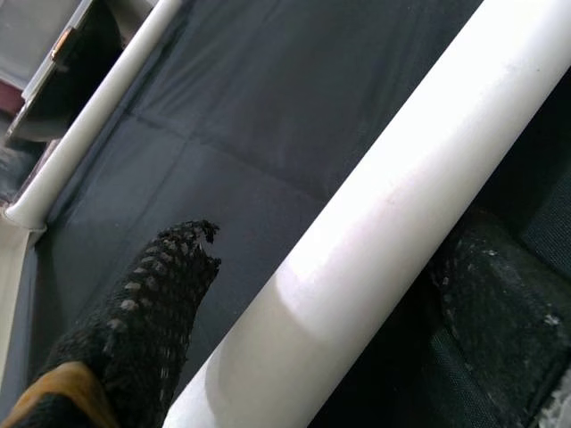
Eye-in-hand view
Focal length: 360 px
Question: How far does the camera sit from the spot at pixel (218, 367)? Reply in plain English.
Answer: By my estimate, the spot at pixel (218, 367) is 8.9 cm from the camera.

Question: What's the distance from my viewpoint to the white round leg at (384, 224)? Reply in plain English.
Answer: The white round leg at (384, 224) has a depth from the camera of 8.3 cm.

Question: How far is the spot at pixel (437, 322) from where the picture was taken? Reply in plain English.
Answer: The camera is separated from the spot at pixel (437, 322) by 9.4 cm.

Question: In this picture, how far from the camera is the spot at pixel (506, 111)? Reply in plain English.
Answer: The distance between the lens and the spot at pixel (506, 111) is 8.4 cm.

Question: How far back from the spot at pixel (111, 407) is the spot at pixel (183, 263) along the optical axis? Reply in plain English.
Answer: Relative to the spot at pixel (111, 407), the spot at pixel (183, 263) is further back by 2.3 cm.

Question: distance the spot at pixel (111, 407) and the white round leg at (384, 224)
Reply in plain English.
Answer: The distance from the spot at pixel (111, 407) to the white round leg at (384, 224) is 6.4 cm.

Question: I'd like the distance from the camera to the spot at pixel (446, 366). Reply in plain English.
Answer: The range from the camera to the spot at pixel (446, 366) is 8.6 cm.

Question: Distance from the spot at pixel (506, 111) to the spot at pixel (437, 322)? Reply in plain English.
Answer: The actual distance between the spot at pixel (437, 322) and the spot at pixel (506, 111) is close to 5.5 cm.

